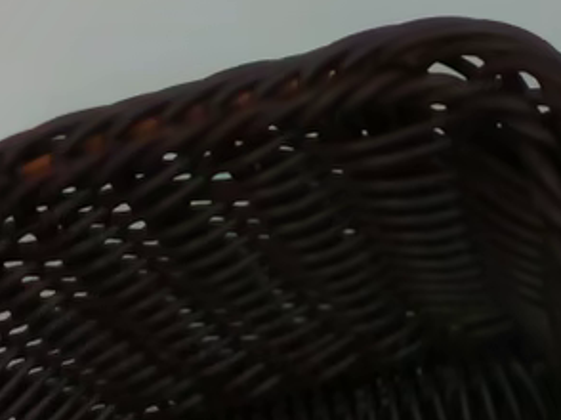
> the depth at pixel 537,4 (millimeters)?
338 mm
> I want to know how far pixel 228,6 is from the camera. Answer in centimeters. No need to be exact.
38 cm
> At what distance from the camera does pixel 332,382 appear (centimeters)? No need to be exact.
29 cm
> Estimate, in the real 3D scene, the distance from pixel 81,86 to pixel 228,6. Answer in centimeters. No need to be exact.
6 cm
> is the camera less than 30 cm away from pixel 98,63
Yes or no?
no
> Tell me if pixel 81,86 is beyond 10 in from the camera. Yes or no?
yes
